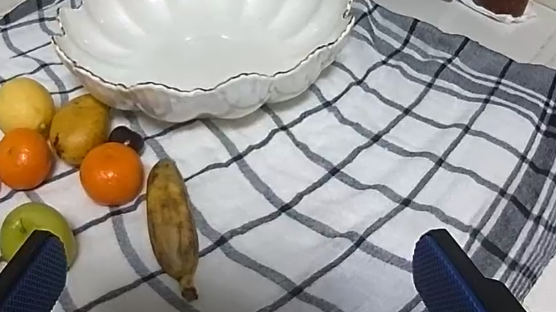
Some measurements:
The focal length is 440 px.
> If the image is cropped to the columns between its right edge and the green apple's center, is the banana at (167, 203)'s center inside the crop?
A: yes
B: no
A
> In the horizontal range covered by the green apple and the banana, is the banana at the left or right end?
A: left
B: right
B
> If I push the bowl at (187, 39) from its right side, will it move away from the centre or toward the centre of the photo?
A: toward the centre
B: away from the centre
B
